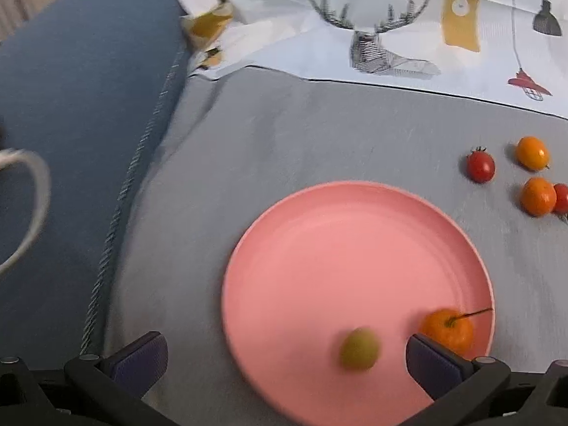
For the pink plate near x=341, y=256 to get to the blue cushion near x=86, y=87, it must be dragged across the image to the left.
Carrying the blue cushion near x=86, y=87 to the small green-yellow fruit near x=360, y=348 means a horizontal move to the right in the frame.
Along the image's vertical axis, the blue cushion near x=86, y=87 is displaced from the pink plate near x=341, y=256 in this direction: up.
